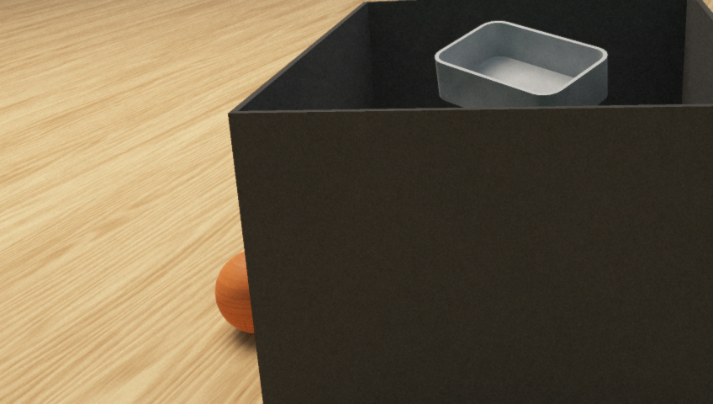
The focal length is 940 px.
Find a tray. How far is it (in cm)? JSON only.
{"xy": [520, 67], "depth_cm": 78.5}
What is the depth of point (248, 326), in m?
0.726
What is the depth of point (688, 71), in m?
0.828
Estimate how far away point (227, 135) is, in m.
1.305
